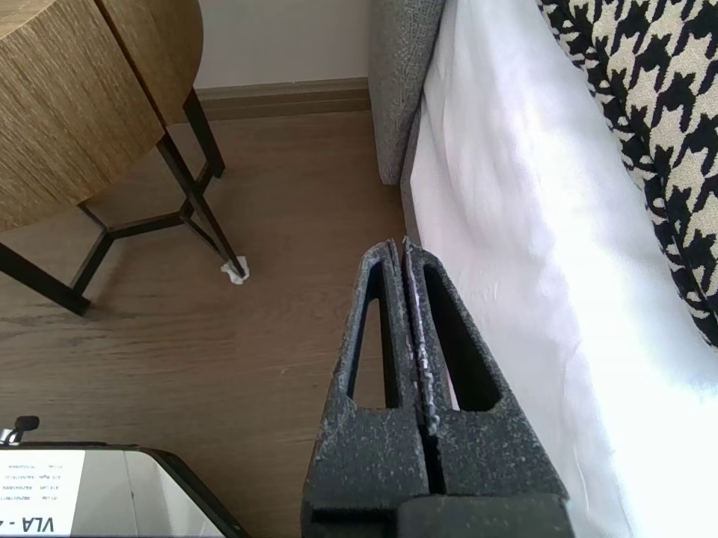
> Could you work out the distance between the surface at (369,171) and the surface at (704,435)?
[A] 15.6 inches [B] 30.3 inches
B
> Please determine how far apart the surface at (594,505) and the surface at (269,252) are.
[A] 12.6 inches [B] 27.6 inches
B
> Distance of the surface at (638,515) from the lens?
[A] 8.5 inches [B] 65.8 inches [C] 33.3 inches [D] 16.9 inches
A
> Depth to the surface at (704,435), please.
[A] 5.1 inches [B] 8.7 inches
B
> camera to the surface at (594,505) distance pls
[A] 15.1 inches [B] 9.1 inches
B
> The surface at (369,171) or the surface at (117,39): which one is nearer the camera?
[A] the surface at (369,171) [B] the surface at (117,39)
B
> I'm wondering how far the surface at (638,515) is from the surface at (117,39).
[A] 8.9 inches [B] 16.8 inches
B
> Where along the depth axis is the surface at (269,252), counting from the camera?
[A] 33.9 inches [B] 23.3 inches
A
